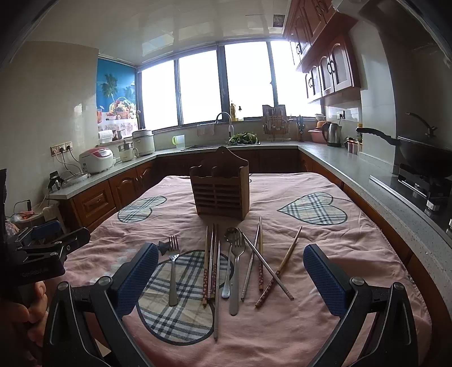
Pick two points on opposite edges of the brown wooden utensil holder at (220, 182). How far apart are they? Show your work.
Physical size ~ 19.0 cm
Edge pixels: (218, 148), (220, 215)
Apparent size = sqrt((220 - 218)**2 + (215 - 148)**2) = 67 px
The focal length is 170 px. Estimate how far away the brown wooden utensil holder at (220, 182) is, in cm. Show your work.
Depth = focal length * physical size / apparent size = 170 * 19.0 / 67 = 48.2 cm
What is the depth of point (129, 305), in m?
0.06
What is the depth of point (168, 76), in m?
2.06
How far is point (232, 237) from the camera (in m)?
0.37
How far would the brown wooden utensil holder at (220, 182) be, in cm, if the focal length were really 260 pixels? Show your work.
Depth = focal length * physical size / apparent size = 260 * 19.0 / 67 = 73.7 cm
